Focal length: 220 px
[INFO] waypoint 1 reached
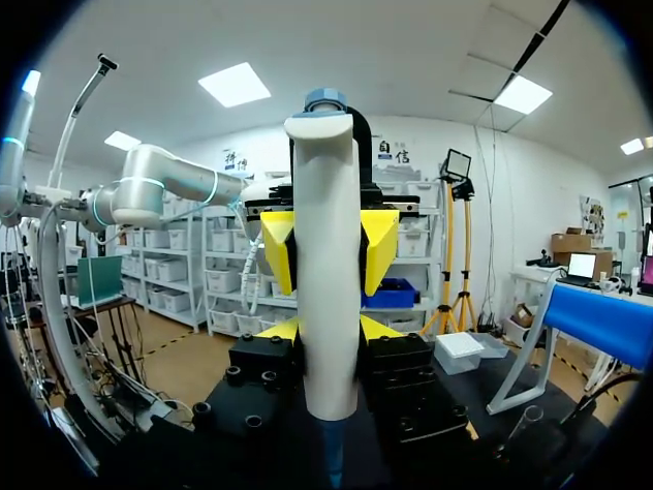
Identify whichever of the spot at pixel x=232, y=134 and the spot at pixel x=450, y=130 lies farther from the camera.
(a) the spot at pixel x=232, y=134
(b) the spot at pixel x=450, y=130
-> a
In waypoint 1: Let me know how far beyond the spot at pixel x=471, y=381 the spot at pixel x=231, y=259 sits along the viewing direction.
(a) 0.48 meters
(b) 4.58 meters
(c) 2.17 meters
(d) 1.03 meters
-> c
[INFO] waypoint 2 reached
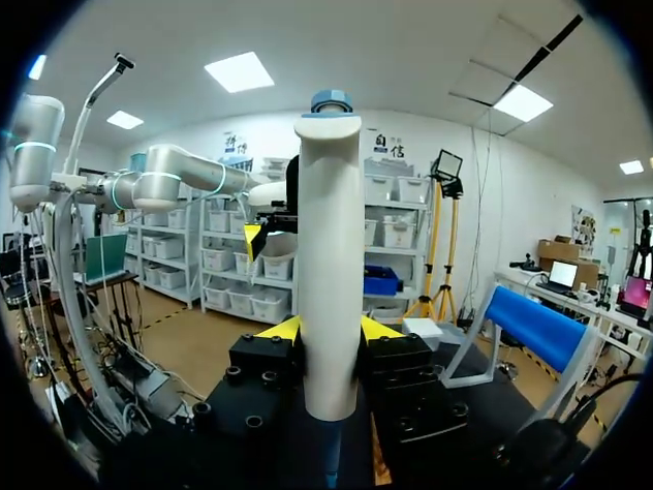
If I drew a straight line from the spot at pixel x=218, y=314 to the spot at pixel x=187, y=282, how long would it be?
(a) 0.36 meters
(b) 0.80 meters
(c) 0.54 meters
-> c
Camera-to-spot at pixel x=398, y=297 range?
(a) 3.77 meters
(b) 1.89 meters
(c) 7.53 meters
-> b
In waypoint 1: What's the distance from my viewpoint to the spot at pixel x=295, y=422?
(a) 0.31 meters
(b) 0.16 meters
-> a
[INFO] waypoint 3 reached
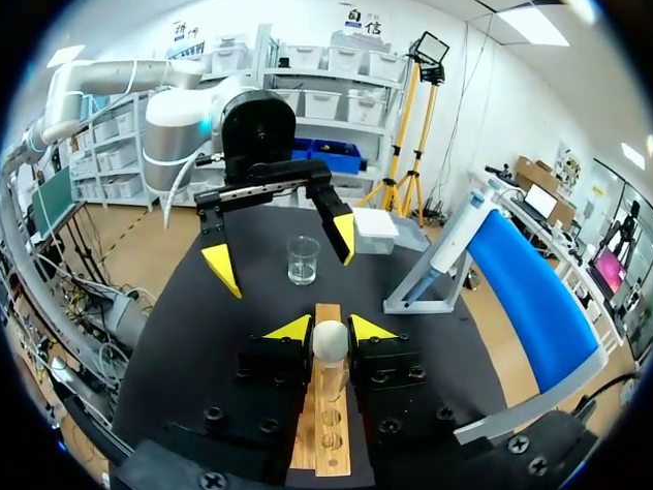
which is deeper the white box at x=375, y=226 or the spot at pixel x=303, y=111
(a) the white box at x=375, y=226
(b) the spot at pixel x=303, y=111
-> b
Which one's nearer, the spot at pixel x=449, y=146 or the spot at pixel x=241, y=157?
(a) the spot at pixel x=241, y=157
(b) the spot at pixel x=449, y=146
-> a
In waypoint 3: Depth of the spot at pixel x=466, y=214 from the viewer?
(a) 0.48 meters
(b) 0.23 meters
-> b
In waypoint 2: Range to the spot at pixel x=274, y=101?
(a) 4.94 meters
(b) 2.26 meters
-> b
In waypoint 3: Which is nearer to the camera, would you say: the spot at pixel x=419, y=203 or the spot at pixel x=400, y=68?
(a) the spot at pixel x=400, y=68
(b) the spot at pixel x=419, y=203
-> a
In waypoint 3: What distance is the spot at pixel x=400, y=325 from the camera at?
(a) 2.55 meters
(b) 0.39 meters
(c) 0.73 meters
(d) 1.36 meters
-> b
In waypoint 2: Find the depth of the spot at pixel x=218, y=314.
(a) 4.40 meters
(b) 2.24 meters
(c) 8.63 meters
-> b
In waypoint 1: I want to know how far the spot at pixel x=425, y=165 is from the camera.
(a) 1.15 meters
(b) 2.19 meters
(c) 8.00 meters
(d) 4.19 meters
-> b
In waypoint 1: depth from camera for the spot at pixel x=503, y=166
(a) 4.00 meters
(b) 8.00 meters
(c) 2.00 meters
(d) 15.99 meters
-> c
